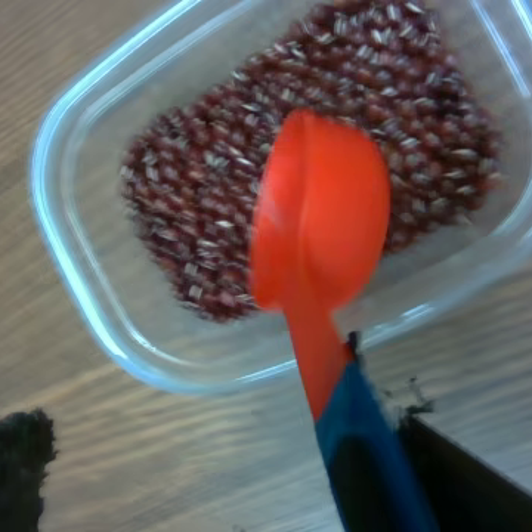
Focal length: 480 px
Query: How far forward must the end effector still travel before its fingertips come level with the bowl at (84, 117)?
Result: 0.10 m
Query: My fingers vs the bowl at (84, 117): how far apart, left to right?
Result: Left 0.05 m
